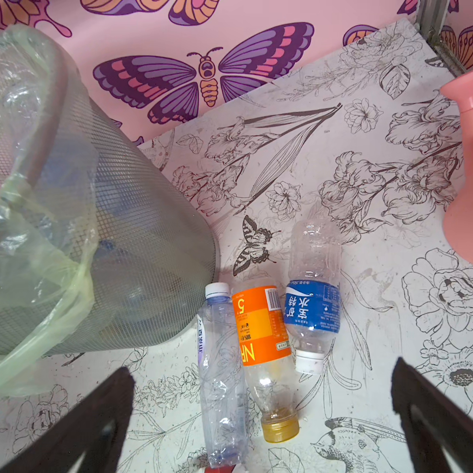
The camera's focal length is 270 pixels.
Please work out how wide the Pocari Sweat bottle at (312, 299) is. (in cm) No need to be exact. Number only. 6
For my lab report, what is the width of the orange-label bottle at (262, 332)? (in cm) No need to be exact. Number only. 5
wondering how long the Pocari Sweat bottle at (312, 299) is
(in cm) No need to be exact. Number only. 19
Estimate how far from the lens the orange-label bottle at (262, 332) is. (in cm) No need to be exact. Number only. 30
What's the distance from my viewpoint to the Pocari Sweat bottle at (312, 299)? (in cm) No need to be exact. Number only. 29
